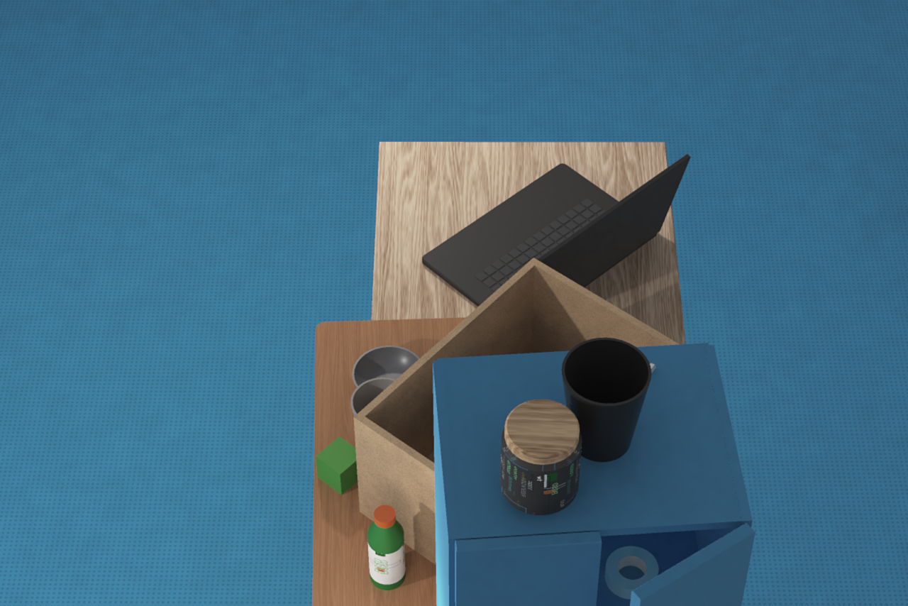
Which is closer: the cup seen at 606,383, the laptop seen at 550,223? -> The cup.
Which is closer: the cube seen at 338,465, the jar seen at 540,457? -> The jar.
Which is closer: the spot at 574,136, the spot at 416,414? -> The spot at 416,414.
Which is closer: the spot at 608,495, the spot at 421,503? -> The spot at 608,495.
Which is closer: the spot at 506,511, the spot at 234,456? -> The spot at 506,511.
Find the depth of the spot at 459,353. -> Approx. 9.3 feet.
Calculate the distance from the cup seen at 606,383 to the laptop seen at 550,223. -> Approx. 4.1 feet.
